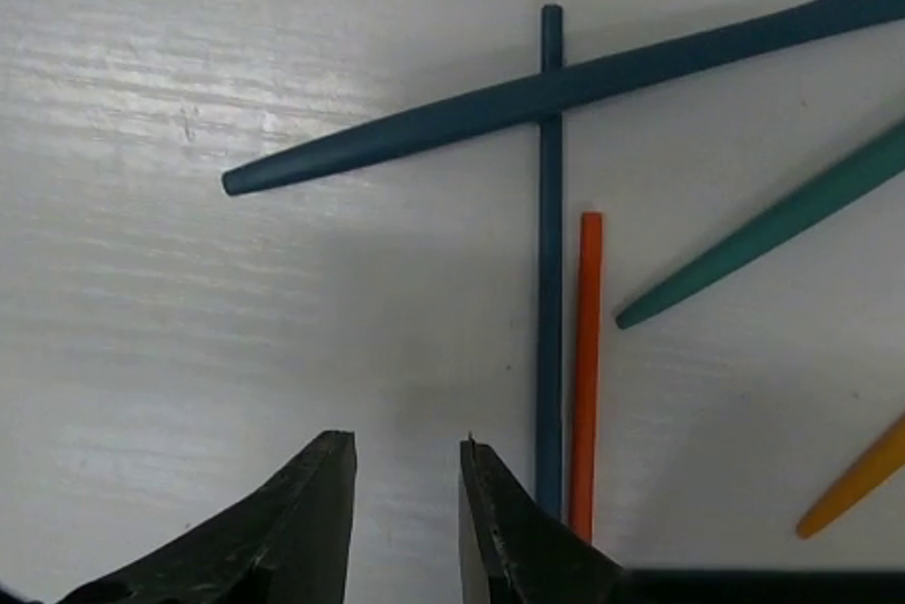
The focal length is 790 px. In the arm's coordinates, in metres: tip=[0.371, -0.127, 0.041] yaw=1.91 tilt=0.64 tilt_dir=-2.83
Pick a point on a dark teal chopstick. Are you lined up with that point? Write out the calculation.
Dark teal chopstick: pixel (551, 262)
Where the gripper would land if lowered vertically: (404, 410)
Error right in the picture ≈ 0.031 m
Error up in the picture ≈ 0.035 m
Picture right, in the arm's axes = (cos(yaw), sin(yaw)) = (cos(1.91), sin(1.91)) = (-0.333, 0.943)
Picture up, in the arm's axes = (-sin(yaw), cos(yaw)) = (-0.943, -0.333)
Move = error right · picture right + error up · picture up = 0.031 · (-0.333, 0.943) + 0.035 · (-0.943, -0.333) = (-0.043, 0.018) m
New position = tip + move = (0.371, -0.127) + (-0.043, 0.018) = (0.328, -0.109) m
Length of the move = √((-0.043)² + 0.018²) = 0.047 m
Lined up (within 0.02 m)? 0.047 ≥ 0.02, so no
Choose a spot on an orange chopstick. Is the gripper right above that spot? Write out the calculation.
Orange chopstick: pixel (587, 369)
Where the gripper would land if lowered vertically: (404, 410)
Error right in the picture ≈ 0.040 m
Error up in the picture ≈ 0.011 m
Picture right, in the arm's axes = (cos(yaw), sin(yaw)) = (cos(1.91), sin(1.91)) = (-0.333, 0.943)
Picture up, in the arm's axes = (-sin(yaw), cos(yaw)) = (-0.943, -0.333)
Move = error right · picture right + error up · picture up = 0.040 · (-0.333, 0.943) + 0.011 · (-0.943, -0.333) = (-0.024, 0.034) m
New position = tip + move = (0.371, -0.127) + (-0.024, 0.034) = (0.347, -0.093) m
Length of the move = √((-0.024)² + 0.034²) = 0.042 m
Lined up (within 0.02 m)? 0.042 ≥ 0.02, so no
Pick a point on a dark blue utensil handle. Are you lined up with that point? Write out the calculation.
Dark blue utensil handle: pixel (652, 70)
Where the gripper would land if lowered vertically: (404, 410)
Error right in the picture ≈ 0.049 m
Error up in the picture ≈ 0.072 m
Picture right, in the arm's axes = (cos(yaw), sin(yaw)) = (cos(1.91), sin(1.91)) = (-0.333, 0.943)
Picture up, in the arm's axes = (-sin(yaw), cos(yaw)) = (-0.943, -0.333)
Move = error right · picture right + error up · picture up = 0.049 · (-0.333, 0.943) + 0.072 · (-0.943, -0.333) = (-0.084, 0.022) m
New position = tip + move = (0.371, -0.127) + (-0.084, 0.022) = (0.287, -0.105) m
Length of the move = √((-0.084)² + 0.022²) = 0.087 m
Lined up (within 0.02 m)? 0.087 ≥ 0.02, so no
